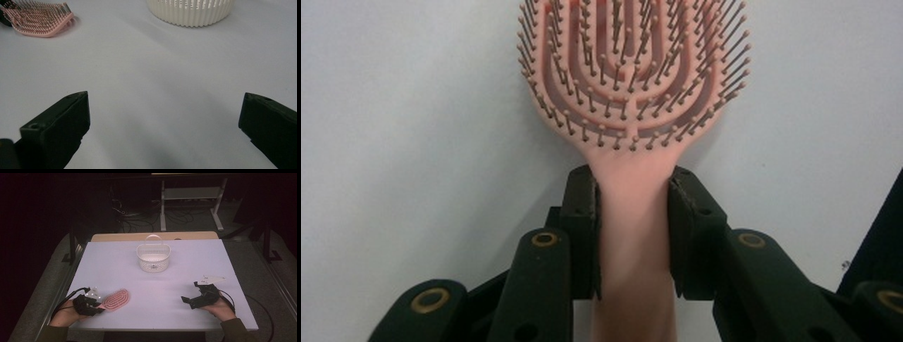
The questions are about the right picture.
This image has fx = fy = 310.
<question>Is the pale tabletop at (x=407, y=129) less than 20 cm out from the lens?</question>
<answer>yes</answer>
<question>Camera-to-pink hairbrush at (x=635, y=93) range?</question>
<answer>roughly 8.4 cm</answer>
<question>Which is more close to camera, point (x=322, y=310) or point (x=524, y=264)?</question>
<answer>point (x=524, y=264)</answer>
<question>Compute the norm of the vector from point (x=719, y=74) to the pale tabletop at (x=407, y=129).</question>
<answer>roughly 11.3 cm</answer>
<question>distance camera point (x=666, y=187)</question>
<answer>roughly 9.0 cm</answer>
